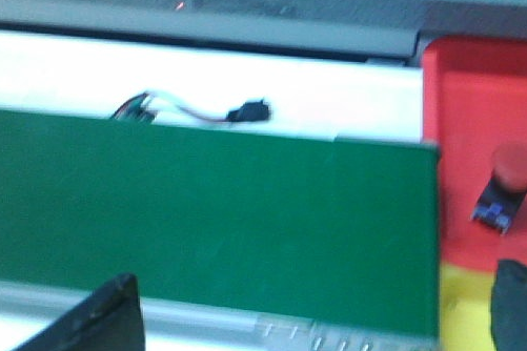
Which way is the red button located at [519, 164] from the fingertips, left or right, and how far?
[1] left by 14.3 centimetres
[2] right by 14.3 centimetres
2
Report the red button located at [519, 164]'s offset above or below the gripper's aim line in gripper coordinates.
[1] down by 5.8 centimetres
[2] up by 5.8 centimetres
1
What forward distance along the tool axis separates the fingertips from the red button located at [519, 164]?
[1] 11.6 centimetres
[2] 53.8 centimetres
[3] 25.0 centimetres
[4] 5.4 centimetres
3
